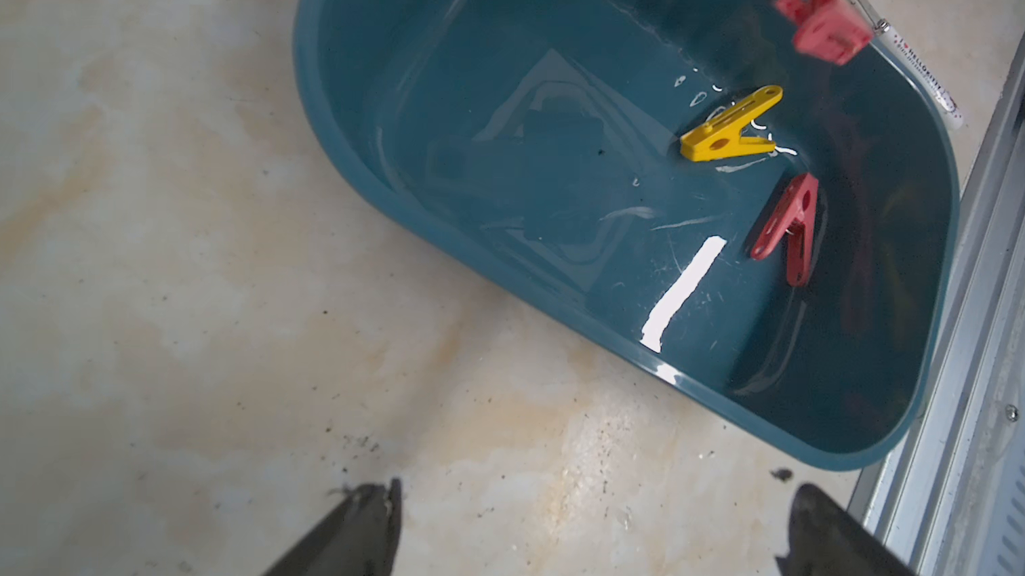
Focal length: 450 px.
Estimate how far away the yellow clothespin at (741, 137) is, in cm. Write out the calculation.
True size ~ 2.7 cm
Endpoints: (725, 111), (752, 155)
Size in the image = sqrt((752 - 725)**2 + (155 - 111)**2) = 52 px
Distance from the camera = focal length * true size / size in the image = 450 * 2.7 / 52 = 23.4 cm
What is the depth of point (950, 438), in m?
0.267
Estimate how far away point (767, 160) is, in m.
0.237
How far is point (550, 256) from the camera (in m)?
0.188
